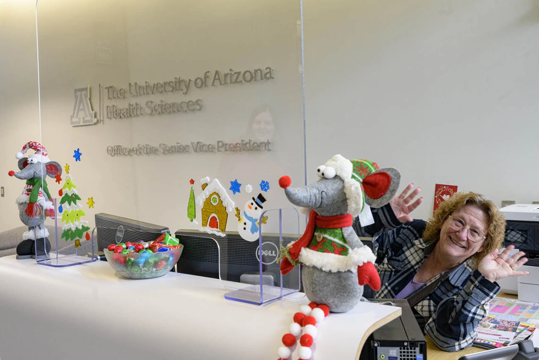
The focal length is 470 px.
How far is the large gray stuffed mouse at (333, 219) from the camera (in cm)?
99.1
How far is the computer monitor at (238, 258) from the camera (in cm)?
138.3
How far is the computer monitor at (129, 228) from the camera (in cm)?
173.6
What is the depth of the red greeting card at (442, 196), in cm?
303.1
